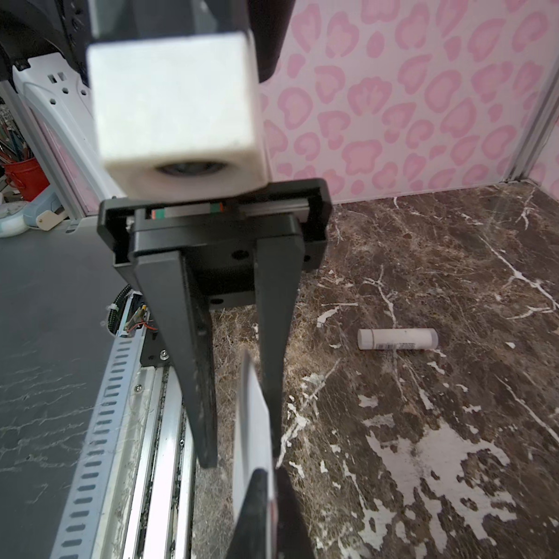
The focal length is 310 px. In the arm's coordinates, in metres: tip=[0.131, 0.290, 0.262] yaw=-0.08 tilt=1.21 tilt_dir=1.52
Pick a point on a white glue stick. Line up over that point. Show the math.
White glue stick: at (398, 338)
Going straight down, the gripper lands at: (264, 459)
Error right in the image ≈ 0.155 m
Error up in the image ≈ 0.194 m
Image right, in the arm's axes = (cos(yaw), sin(yaw)) = (cos(-0.08), sin(-0.08)) = (0.997, -0.080)
Image up, in the arm's axes = (-sin(yaw), cos(yaw)) = (0.080, 0.997)
Move = error right · image right + error up · image up = 0.155 · (0.997, -0.080) + 0.194 · (0.080, 0.997) = (0.170, 0.181) m
New position = tip + move = (0.131, 0.290) + (0.170, 0.181) = (0.301, 0.471) m
Length of the move = √(0.170² + 0.181²) = 0.248 m
Lined up before the move (within 0.02 m)? 0.248 ≥ 0.02, so no
